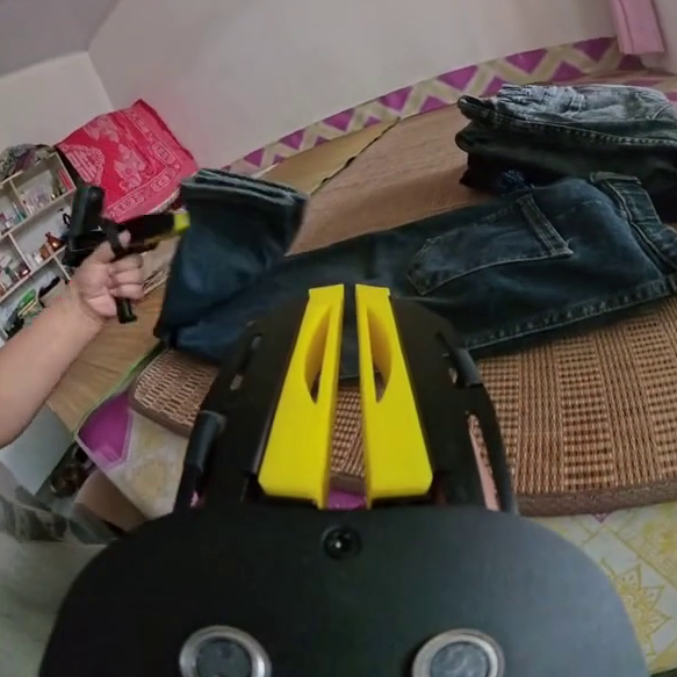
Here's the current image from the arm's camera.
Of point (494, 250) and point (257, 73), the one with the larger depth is point (257, 73).
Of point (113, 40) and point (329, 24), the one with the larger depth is point (113, 40).
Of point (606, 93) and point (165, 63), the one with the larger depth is point (165, 63).
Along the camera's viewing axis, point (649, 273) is 0.20 m out.
